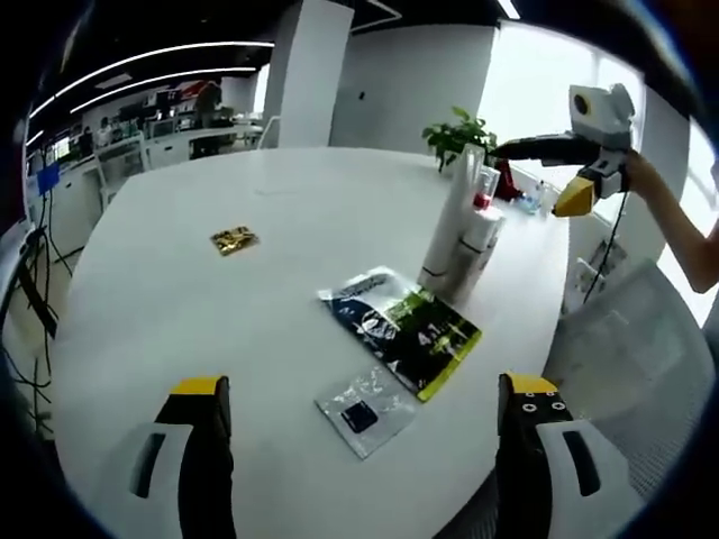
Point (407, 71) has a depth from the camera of 217.4 centimetres.
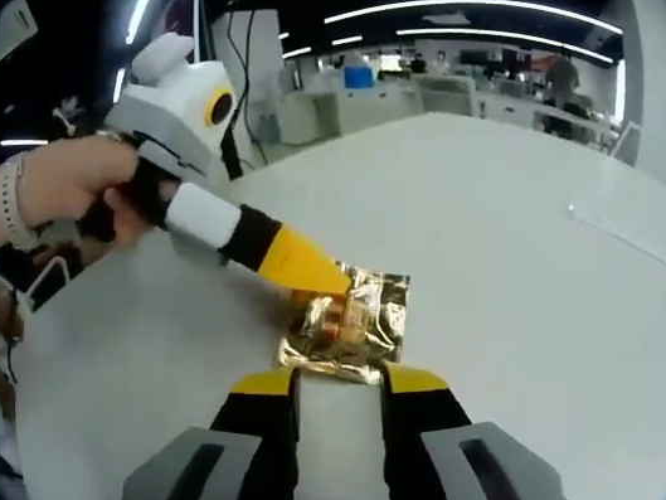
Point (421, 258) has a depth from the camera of 19.1 centimetres.
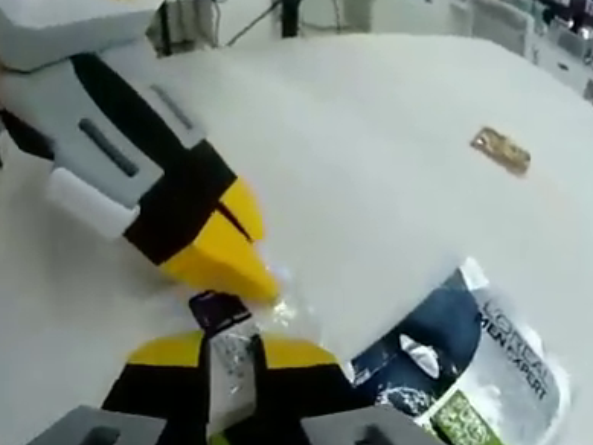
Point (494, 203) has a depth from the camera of 21.2 centimetres.
